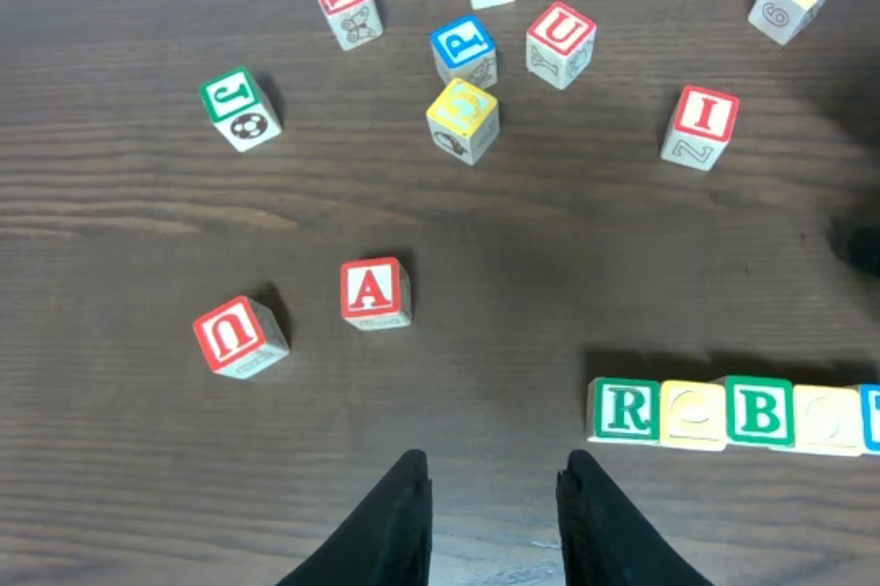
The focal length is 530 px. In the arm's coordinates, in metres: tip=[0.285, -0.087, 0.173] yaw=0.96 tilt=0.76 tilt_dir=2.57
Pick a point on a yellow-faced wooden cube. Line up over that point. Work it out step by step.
Yellow-faced wooden cube: at (691, 399)
Going straight down, the gripper lands at: (499, 465)
Error right in the picture ≈ 0.090 m
Error up in the picture ≈ 0.030 m
Picture right, in the arm's axes = (cos(yaw), sin(yaw)) = (cos(0.96), sin(0.96)) = (0.574, 0.819)
Picture up, in the arm's axes = (-sin(yaw), cos(yaw)) = (-0.819, 0.574)
Move = error right × picture right + error up × picture up = 0.090 × (0.574, 0.819) + 0.030 × (-0.819, 0.574) = (0.027, 0.091) m
Goal = tip + move = (0.285, -0.087) + (0.027, 0.091) = (0.312, 0.004) m
Distance to move = √(0.027² + 0.091²) = 0.095 m
Lined up before moving (within 0.02 m)? 0.095 ≥ 0.02, so no
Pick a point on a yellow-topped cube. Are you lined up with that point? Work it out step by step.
Yellow-topped cube: at (463, 111)
Going straight down, the gripper lands at: (499, 465)
Error right in the picture ≈ -0.020 m
Error up in the picture ≈ 0.186 m
Picture right, in the arm's axes = (cos(yaw), sin(yaw)) = (cos(0.96), sin(0.96)) = (0.574, 0.819)
Picture up, in the arm's axes = (-sin(yaw), cos(yaw)) = (-0.819, 0.574)
Move = error right × picture right + error up × picture up = -0.020 × (0.574, 0.819) + 0.186 × (-0.819, 0.574) = (-0.164, 0.090) m
Goal = tip + move = (0.285, -0.087) + (-0.164, 0.090) = (0.121, 0.003) m
Distance to move = √((-0.164)² + 0.090²) = 0.187 m
Lined up (within 0.02 m)? 0.187 ≥ 0.02, so no
